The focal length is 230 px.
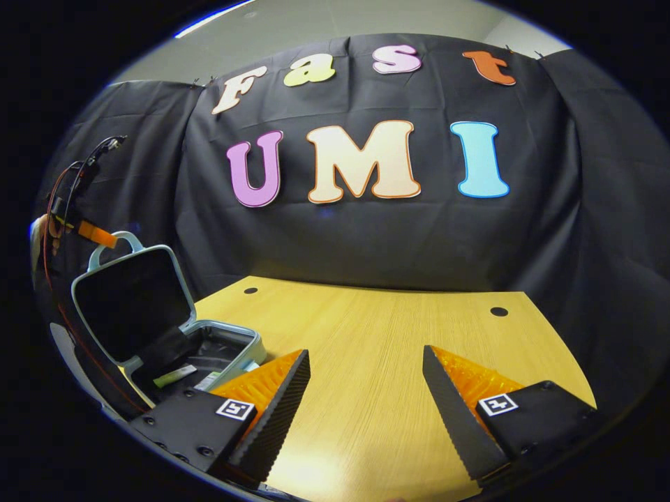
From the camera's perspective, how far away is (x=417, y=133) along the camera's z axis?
23.15 inches

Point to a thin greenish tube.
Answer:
(175, 376)

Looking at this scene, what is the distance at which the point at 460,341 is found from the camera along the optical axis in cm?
41.8

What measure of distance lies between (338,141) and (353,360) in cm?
72.4

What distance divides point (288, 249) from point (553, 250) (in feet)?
3.274

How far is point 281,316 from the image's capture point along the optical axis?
24.12 inches

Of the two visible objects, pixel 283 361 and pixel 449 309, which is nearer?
pixel 283 361

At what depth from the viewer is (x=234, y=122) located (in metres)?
0.769

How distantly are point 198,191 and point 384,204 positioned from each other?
862mm

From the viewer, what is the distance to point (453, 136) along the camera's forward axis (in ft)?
1.811

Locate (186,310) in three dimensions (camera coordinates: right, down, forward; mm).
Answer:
(-423, 180, 501)

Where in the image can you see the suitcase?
[149, 328]

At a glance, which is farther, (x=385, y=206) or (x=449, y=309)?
(x=385, y=206)

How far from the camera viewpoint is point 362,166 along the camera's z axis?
665 mm

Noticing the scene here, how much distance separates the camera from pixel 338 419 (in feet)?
0.859

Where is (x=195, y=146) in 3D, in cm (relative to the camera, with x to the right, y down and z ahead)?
(-73.7, -60.0, 85.4)

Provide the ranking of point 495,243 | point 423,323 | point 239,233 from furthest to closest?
point 239,233 → point 495,243 → point 423,323

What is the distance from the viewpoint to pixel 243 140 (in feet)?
2.519

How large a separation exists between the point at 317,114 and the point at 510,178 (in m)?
0.714
